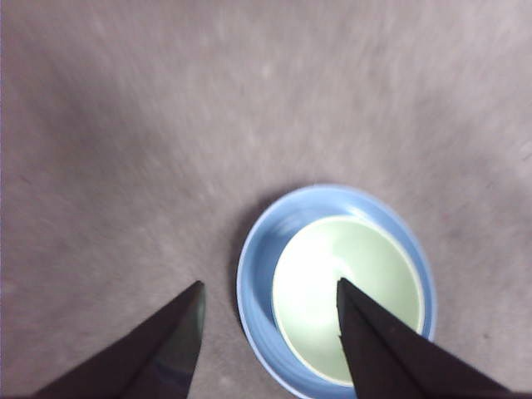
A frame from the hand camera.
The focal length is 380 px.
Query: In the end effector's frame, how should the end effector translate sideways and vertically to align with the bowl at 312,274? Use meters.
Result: 0.038m to the right, 0.129m down
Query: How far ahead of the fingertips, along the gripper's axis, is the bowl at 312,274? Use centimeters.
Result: Approximately 21.9cm
